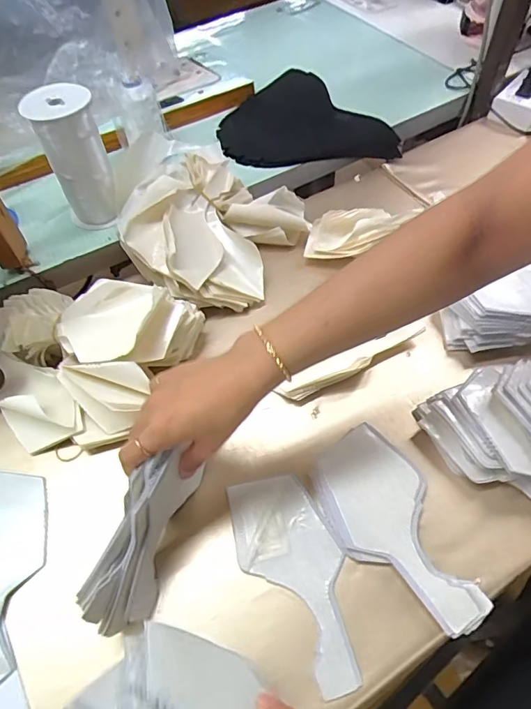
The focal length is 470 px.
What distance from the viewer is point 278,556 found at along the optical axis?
1.391 ft

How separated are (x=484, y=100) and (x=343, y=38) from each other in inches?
13.16

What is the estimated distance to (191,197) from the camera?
59.8 centimetres

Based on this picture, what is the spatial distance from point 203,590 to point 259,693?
0.123 meters

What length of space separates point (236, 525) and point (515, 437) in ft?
0.911

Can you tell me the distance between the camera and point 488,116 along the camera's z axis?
0.775 m

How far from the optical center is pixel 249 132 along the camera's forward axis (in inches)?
27.92

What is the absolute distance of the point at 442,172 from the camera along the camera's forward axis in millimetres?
713

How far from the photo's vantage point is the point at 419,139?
30.04 inches

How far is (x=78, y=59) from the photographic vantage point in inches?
22.85

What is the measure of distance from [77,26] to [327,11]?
57.9 centimetres

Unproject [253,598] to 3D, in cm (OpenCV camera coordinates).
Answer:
(-1.1, 21.3, 40.9)

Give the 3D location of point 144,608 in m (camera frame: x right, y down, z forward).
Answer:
(-0.102, 0.214, 0.396)

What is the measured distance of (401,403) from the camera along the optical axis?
510mm

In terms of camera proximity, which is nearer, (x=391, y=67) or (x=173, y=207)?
(x=173, y=207)

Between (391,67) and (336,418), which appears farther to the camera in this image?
(391,67)

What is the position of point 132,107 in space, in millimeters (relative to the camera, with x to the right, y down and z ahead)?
(-181, -335, 637)

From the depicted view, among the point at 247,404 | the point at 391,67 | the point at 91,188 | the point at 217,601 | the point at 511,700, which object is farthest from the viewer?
the point at 391,67

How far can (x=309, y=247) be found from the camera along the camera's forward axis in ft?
2.009

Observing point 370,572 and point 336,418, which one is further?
point 336,418

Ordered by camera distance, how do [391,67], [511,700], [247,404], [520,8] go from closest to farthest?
1. [247,404]
2. [511,700]
3. [520,8]
4. [391,67]

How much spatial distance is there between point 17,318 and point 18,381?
75 millimetres

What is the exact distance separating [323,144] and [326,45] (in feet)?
1.151
